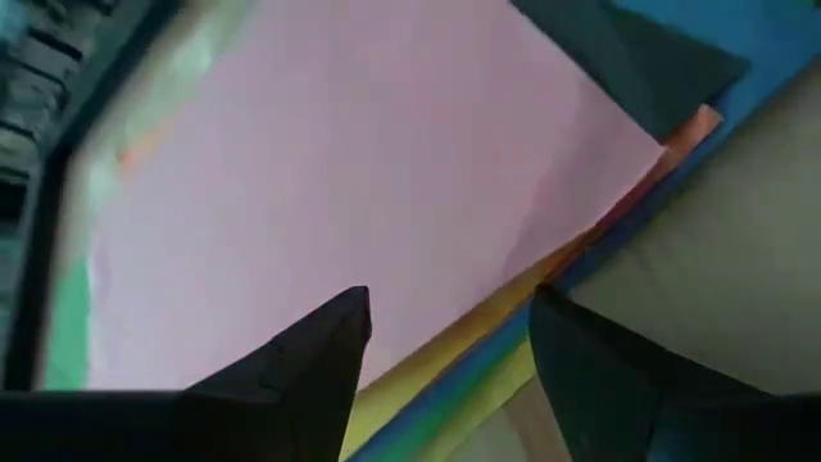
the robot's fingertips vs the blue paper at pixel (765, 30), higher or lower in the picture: lower
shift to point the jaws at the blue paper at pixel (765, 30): right by 7.2 centimetres, up by 6.7 centimetres
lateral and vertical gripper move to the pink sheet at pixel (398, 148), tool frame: left by 1.6 centimetres, up by 3.2 centimetres
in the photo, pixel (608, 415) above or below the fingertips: below
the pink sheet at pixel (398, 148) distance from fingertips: 7.2 centimetres
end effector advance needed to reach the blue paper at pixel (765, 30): 1.1 centimetres
